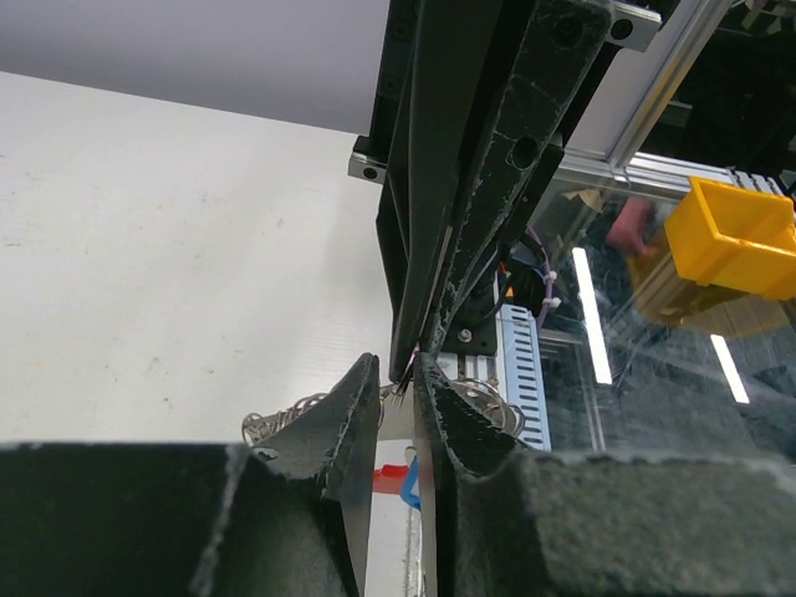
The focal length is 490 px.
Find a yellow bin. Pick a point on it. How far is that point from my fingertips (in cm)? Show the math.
Where the fingertips would meet: at (398, 362), depth: about 14.9 cm
Yellow bin: at (728, 255), depth: about 56.1 cm
Ahead = object depth - fingertip depth = 56.1 - 14.9 = 41.2 cm
Right of the fingertips: about 38.3 cm
Down from the fingertips: about -7.4 cm
Distance = sqrt(ahead^2 + right^2 + down^2) = sqrt(41.2^2 + 38.3^2 + (-7.4)^2) = 56.7 cm
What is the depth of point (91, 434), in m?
0.38
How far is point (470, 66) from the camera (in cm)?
13.6
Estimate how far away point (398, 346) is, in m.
0.16
